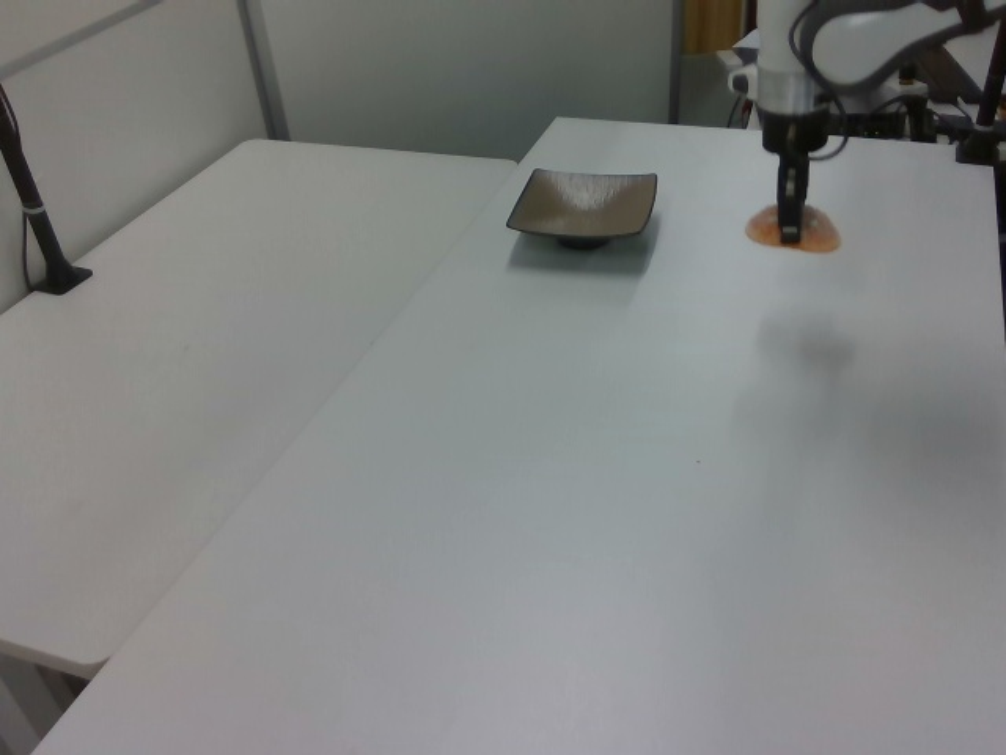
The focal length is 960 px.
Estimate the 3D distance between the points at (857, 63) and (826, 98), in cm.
14.1
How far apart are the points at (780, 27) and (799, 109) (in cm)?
9.4
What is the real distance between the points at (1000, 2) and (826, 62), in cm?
15.5
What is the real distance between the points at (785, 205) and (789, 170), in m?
0.041
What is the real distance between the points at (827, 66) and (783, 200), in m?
0.209
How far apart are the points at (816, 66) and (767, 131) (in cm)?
17.2
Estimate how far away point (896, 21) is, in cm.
89.8
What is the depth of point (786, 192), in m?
1.122
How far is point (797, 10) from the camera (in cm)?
101.5
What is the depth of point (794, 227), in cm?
118.5
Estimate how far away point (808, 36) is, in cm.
94.9
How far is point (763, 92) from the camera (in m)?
1.093
